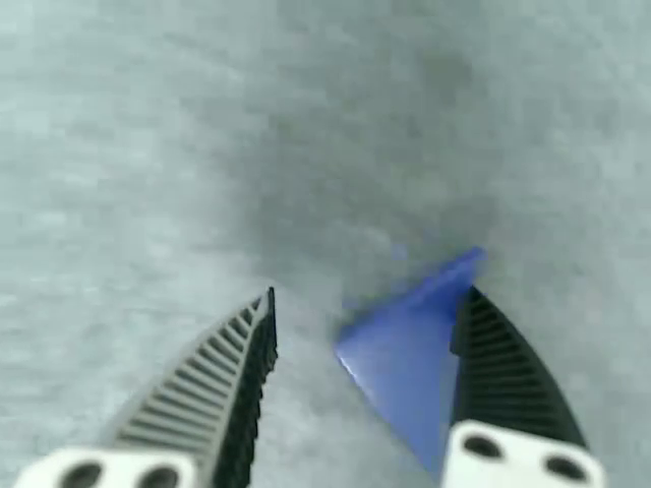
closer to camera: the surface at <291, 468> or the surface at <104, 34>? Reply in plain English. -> The closer one is the surface at <104, 34>.
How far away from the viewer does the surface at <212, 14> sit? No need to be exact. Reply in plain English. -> Somewhere near 12 cm.
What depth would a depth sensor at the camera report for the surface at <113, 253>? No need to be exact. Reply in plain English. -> It's roughly 14 cm from the lens.
